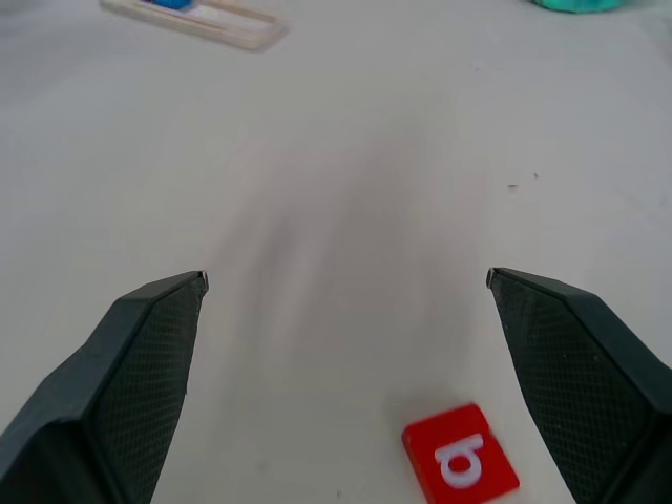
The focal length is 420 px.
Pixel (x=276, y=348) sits 6.8 inches from the camera.
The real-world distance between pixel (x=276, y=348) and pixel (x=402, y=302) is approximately 2.3 inches.
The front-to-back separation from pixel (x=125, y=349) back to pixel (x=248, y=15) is 12.1 inches.
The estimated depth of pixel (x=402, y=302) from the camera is 7.4 inches.
